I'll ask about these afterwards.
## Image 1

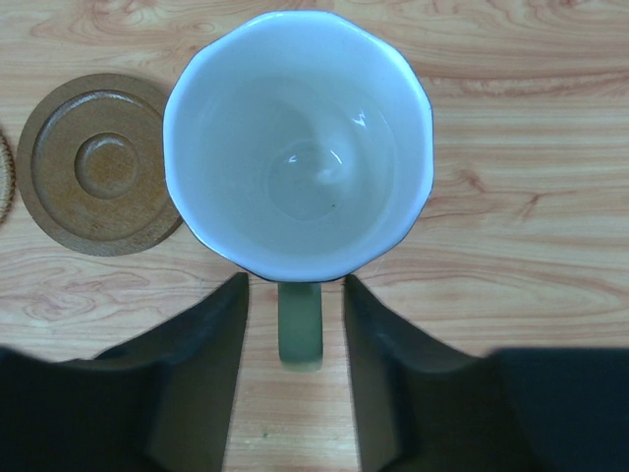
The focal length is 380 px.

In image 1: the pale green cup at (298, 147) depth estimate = 13 centimetres.
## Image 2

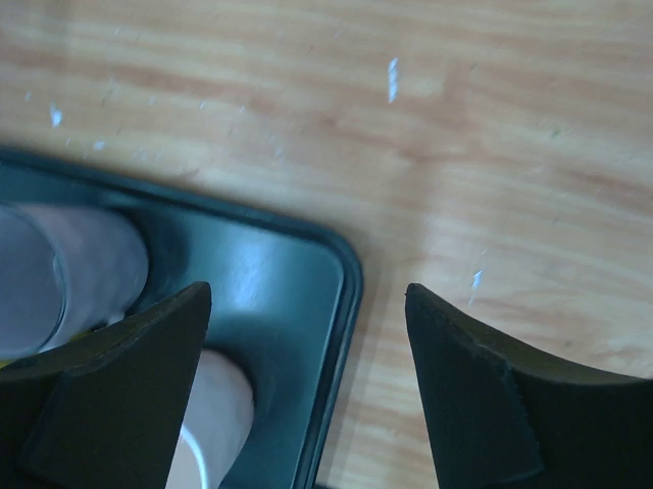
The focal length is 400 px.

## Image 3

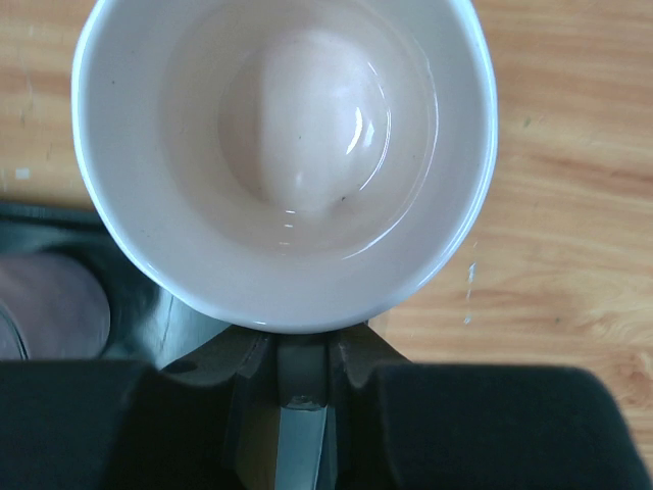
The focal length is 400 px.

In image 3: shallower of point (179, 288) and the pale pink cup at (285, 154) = Point (179, 288).
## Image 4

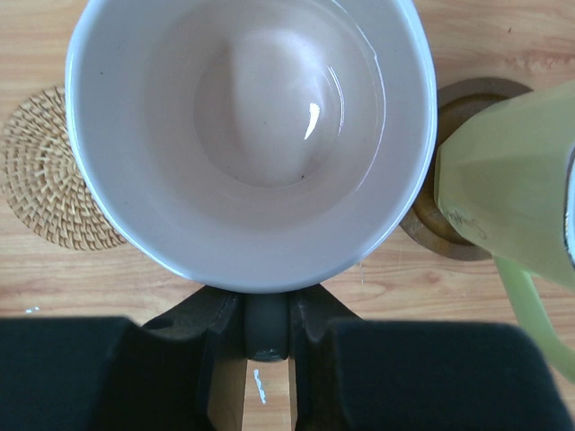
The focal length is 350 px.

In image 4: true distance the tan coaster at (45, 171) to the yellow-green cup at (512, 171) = 24 centimetres.
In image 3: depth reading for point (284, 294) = 10 centimetres.
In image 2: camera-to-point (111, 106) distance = 29 centimetres.
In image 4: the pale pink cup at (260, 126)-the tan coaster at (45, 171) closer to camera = The pale pink cup.
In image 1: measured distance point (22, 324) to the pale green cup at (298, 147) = 23 centimetres.
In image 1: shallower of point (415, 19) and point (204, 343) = Point (204, 343).
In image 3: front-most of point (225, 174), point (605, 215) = Point (225, 174).
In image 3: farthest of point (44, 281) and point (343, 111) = Point (44, 281).
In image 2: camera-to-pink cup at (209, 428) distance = 22 centimetres.
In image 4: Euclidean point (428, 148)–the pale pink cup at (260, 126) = 7 centimetres.
